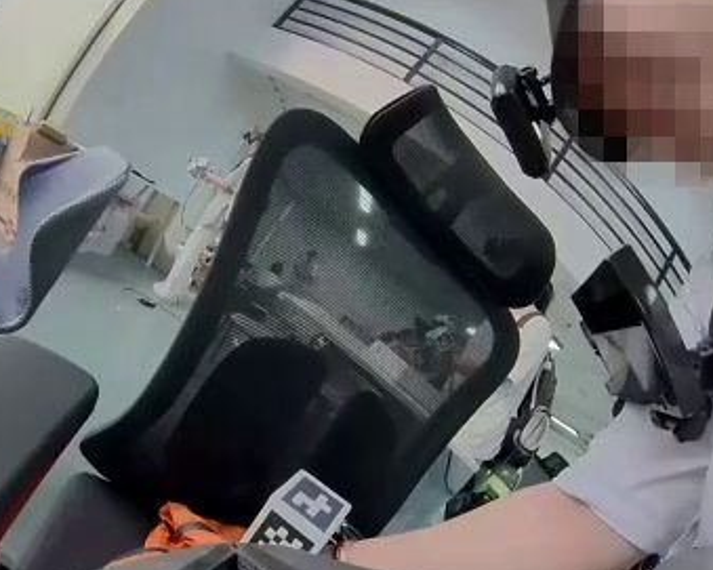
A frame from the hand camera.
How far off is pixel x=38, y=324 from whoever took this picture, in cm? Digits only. 96.1
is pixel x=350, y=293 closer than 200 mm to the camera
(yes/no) No
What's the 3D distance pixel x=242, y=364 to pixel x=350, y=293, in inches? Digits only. 6.7
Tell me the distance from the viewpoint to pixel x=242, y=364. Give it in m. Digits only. 0.354
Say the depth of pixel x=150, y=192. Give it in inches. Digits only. 101.5
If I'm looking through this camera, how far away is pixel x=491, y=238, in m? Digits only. 0.526
